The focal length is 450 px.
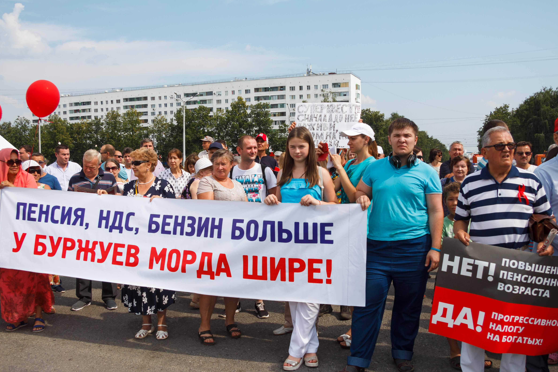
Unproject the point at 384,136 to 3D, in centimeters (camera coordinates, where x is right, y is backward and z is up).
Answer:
(1615, -7003, 759)

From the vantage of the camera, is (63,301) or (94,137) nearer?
(63,301)

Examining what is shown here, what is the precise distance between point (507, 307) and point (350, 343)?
1.39 m

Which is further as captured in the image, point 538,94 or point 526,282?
point 538,94

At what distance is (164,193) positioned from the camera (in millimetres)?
4750

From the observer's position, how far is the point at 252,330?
15.8ft

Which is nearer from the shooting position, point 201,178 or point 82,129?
point 201,178

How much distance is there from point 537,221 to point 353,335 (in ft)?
5.45

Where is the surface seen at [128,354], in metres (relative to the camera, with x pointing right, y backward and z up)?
(-1.40, -4.11, -1.57)

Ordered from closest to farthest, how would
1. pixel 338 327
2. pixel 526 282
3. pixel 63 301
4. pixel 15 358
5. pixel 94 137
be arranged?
pixel 526 282 → pixel 15 358 → pixel 338 327 → pixel 63 301 → pixel 94 137

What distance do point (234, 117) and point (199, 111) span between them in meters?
5.29

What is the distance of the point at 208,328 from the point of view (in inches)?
176

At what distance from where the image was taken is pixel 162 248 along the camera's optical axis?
14.4ft

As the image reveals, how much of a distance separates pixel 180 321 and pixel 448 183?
4193 mm

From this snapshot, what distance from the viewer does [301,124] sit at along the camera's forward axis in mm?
10407

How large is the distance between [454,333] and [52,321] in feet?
14.1

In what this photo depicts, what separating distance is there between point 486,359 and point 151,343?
3.15 metres

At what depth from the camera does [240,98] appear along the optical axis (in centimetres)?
6767

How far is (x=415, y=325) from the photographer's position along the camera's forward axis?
12.6 ft

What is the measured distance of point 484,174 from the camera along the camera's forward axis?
345cm

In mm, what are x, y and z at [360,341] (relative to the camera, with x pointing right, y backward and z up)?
(667, -3703, -1286)

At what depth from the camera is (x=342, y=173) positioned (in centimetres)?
394

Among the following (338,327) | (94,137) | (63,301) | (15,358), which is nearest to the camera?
(15,358)
